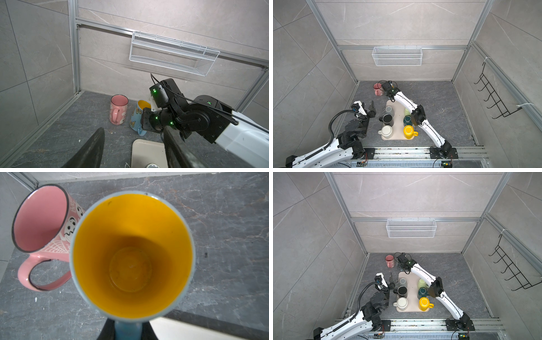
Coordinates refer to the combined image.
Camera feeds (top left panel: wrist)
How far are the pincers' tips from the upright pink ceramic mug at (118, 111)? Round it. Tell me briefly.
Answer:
Measured at the fingertips, my distance to the upright pink ceramic mug at (118, 111) is 0.36m.
